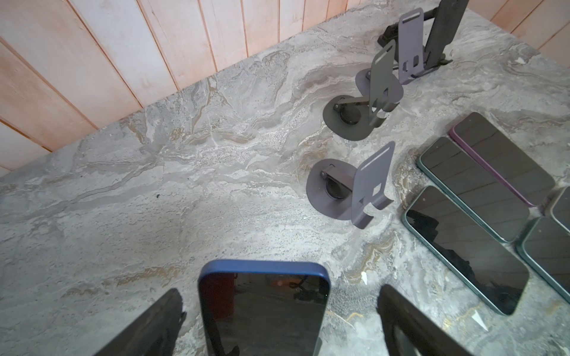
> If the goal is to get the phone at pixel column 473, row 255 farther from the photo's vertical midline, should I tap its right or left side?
Left.
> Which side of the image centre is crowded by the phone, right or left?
Right.
